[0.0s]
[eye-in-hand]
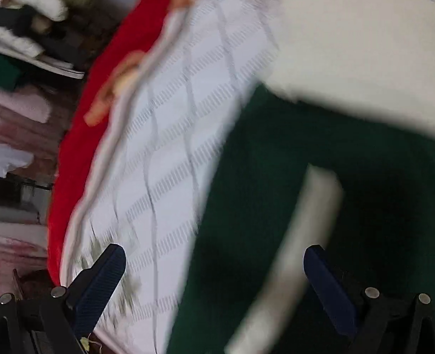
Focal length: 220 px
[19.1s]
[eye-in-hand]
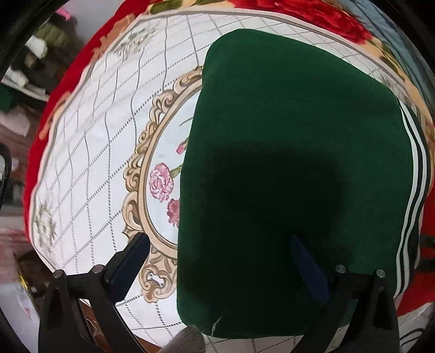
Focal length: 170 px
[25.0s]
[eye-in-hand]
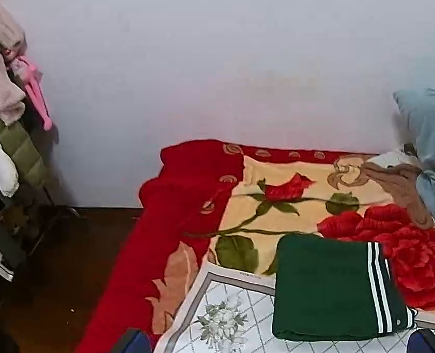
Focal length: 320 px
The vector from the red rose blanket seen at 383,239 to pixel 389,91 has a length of 61 cm.
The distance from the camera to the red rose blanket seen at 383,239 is 94 cm.
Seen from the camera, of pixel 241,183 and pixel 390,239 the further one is pixel 241,183.
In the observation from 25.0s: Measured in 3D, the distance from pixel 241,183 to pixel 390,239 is 62 cm.
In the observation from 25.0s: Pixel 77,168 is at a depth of 174 cm.
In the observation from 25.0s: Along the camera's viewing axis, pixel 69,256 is 167 cm out.
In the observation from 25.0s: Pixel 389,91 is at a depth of 111 cm.
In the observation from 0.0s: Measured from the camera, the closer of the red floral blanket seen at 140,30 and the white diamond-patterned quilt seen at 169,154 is the white diamond-patterned quilt.
